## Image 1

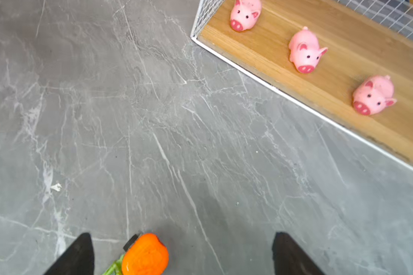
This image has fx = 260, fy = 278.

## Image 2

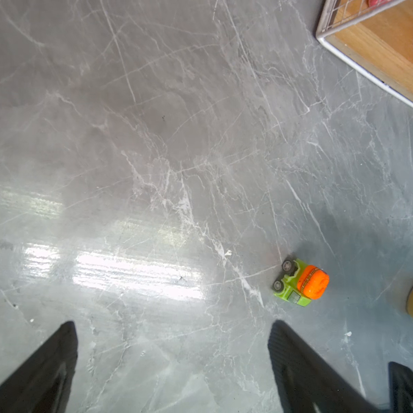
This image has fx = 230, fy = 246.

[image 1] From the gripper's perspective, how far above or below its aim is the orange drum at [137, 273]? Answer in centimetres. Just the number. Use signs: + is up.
-7.7
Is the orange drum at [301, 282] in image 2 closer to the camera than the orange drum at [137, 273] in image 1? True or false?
false
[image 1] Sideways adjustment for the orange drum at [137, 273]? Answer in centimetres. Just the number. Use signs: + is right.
-2.7
